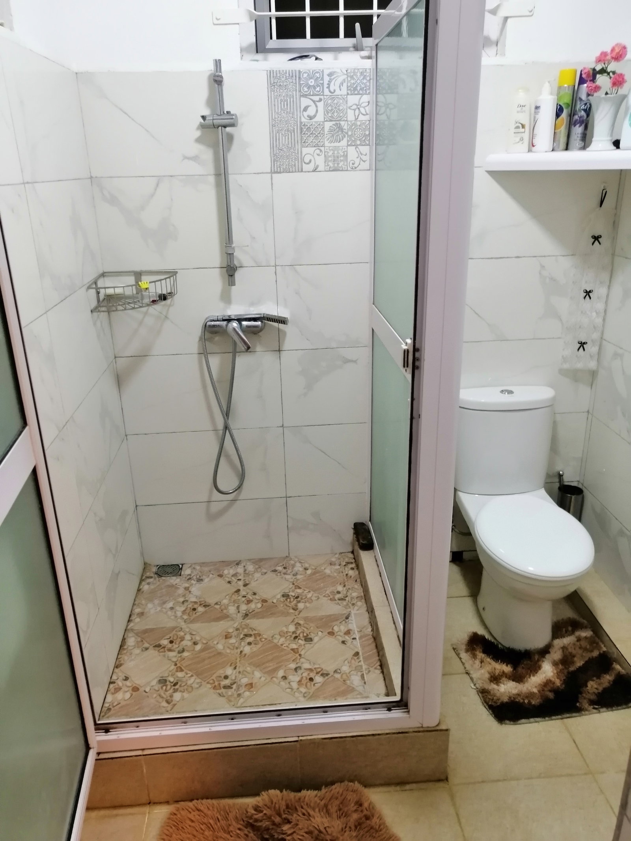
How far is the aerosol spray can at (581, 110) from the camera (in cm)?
198.8
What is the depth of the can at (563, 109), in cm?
198.4
